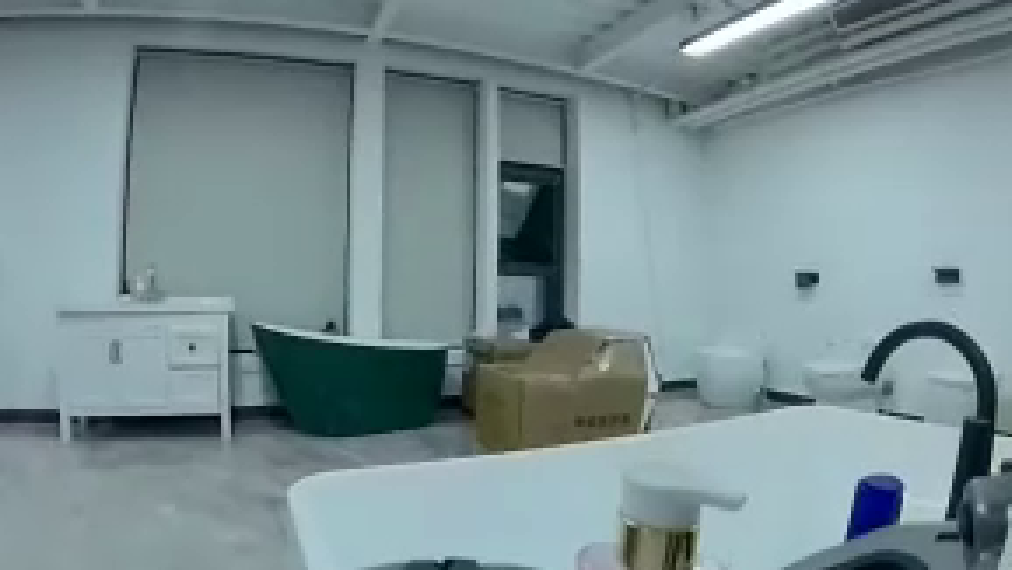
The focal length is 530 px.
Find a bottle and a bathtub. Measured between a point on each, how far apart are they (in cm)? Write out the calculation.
Bottle: pixel (649, 568), depth: about 21.3 cm
Bathtub: pixel (337, 386), depth: about 298.2 cm
Difference across the image: about 73.1 cm
Depth difference = 298.2 - 21.3 = 276.9 cm
Straight-line distance = sqrt(difference across the image^2 + depth difference^2) = sqrt(73.1^2 + 276.9^2) = 286.4 cm
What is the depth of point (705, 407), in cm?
373.2
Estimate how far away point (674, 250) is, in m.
4.452
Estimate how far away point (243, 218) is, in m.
3.418
